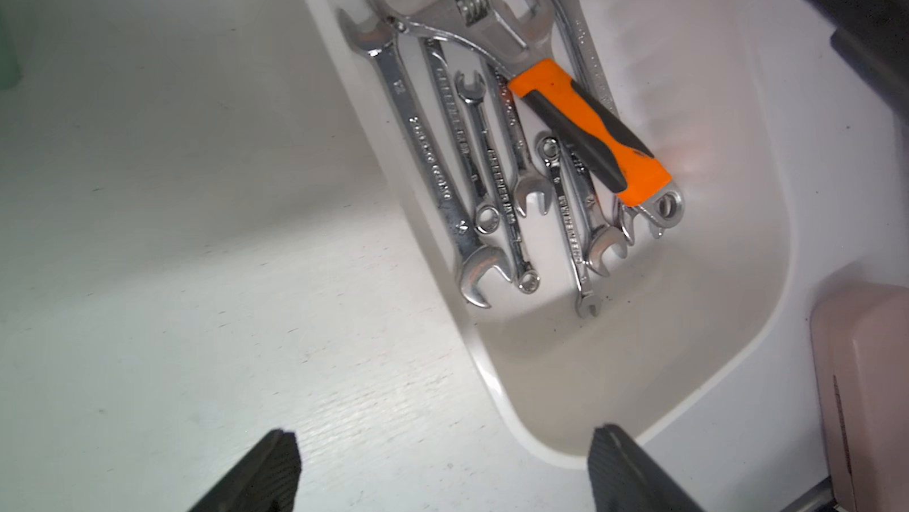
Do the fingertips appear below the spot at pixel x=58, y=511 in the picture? No
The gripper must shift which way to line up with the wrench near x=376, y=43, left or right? Left
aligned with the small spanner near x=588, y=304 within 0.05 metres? No
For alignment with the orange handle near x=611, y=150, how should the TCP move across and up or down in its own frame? 0.079 metres to the right and 0.035 metres up
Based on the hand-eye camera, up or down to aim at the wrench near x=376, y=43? Up
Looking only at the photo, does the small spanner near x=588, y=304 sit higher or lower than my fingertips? Higher
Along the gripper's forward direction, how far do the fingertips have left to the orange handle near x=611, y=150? About 0.120 metres
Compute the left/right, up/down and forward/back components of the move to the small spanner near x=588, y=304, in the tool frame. 0.079 metres to the right, 0.046 metres down and 0.112 metres forward
